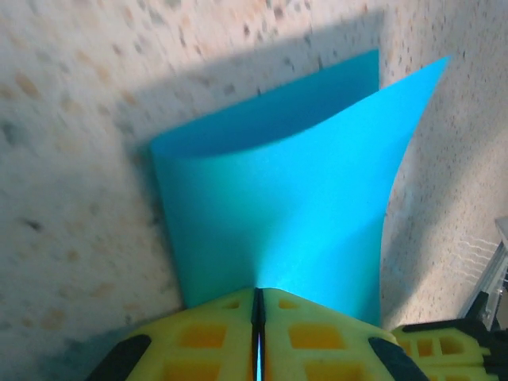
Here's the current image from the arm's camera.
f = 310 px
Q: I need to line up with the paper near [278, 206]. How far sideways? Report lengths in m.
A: right: 0.006
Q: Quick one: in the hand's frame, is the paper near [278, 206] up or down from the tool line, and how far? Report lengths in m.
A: up: 0.027
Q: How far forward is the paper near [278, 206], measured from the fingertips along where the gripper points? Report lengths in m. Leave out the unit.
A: 0.011
